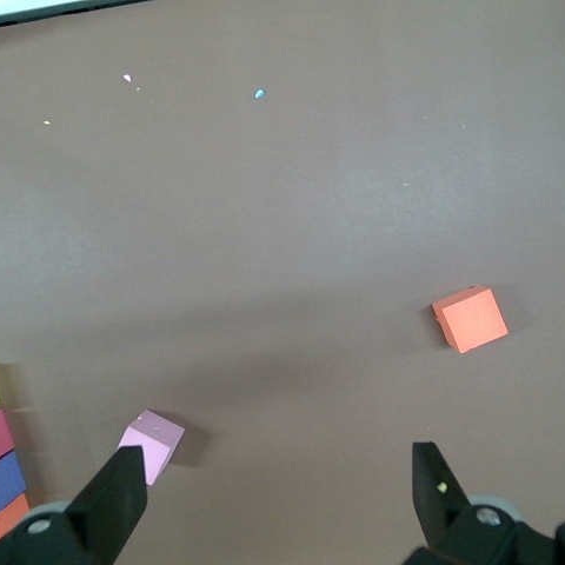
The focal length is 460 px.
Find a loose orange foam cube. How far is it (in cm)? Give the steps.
Pixel: (471, 319)
Edge pixels: (442, 329), (498, 307)
Size in the image = √((498 − 442)² + (329 − 307)²) = 60 px
Actual size ≈ 7.0 cm
Distance from the camera = focal length × actual size / size in the image = 460 × 7.0 / 60 = 53.7 cm
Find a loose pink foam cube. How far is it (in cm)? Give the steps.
Pixel: (151, 443)
Edge pixels: (123, 433), (170, 458)
Size in the image = √((170 − 123)² + (458 − 433)²) = 53 px
Actual size ≈ 6.7 cm
Distance from the camera = focal length × actual size / size in the image = 460 × 6.7 / 53 = 58.2 cm
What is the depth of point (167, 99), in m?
0.59
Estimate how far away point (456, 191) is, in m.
0.58
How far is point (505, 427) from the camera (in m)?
0.61
